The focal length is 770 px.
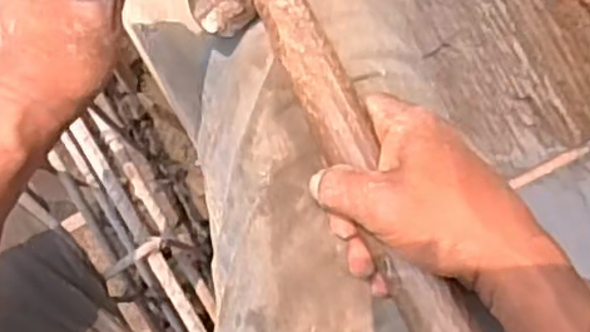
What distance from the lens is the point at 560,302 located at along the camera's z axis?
0.357 metres

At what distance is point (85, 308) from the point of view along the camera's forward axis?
50.0 centimetres

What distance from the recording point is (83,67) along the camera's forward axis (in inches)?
14.11

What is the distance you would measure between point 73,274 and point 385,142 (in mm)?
242

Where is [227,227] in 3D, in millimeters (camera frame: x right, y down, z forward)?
(-42, 37, 470)

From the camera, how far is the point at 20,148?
362 millimetres

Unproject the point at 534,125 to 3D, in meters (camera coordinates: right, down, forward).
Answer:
(0.816, -0.136, 2.718)

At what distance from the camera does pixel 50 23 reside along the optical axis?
348mm

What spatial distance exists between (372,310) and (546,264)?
3.86 inches

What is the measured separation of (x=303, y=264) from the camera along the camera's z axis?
428 millimetres

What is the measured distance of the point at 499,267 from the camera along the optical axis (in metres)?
0.362

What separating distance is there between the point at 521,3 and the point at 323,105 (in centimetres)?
202.2

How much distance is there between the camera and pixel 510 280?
361 millimetres

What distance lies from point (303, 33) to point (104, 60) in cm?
11.6

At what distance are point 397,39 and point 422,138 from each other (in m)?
0.109

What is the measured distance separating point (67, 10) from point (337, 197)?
0.155 metres

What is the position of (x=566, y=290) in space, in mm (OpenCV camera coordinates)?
(123, 56, 358)

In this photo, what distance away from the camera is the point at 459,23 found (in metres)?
2.862
